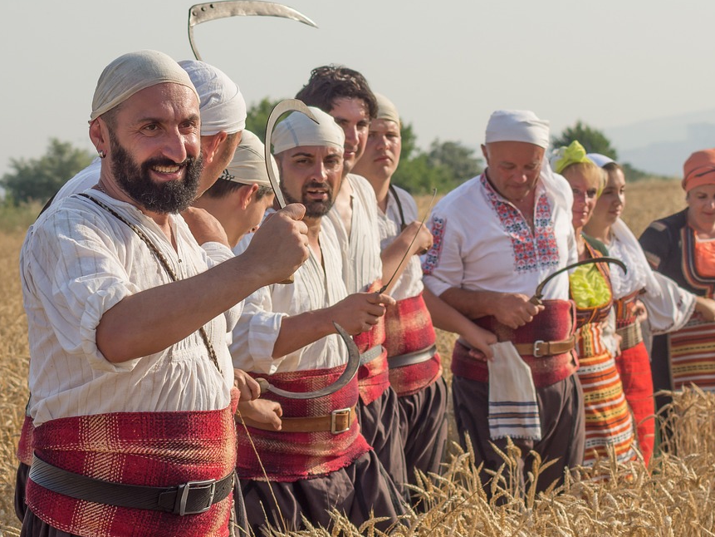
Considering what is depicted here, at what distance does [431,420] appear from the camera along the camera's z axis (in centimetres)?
441

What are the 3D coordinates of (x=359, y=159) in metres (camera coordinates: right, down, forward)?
(0.01, -0.44, 4.52)

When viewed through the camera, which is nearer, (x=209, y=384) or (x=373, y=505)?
(x=209, y=384)

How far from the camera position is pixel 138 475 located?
90.6 inches

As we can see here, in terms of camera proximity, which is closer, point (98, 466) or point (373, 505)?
point (98, 466)

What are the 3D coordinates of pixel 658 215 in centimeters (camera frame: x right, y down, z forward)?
(527, -92, 1968)

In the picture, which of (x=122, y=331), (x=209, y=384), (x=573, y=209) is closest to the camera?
(x=122, y=331)

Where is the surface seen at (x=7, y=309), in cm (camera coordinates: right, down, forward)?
(-281, 33, 916)

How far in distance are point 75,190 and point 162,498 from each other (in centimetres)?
67

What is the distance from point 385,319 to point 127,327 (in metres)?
2.38

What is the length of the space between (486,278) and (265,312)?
173cm

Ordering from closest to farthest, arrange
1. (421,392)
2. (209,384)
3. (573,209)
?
(209,384), (421,392), (573,209)

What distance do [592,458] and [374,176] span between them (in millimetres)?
1598

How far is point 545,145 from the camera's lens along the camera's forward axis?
15.2ft

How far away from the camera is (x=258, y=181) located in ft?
11.3

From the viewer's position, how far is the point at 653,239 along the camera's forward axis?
19.6 feet

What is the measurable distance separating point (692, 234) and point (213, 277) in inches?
172

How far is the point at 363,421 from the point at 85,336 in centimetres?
197

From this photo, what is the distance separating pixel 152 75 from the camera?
7.38ft

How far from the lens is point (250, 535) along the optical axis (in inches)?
129

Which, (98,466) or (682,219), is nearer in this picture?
(98,466)

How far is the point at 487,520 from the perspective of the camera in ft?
10.5

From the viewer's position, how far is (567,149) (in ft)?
17.5
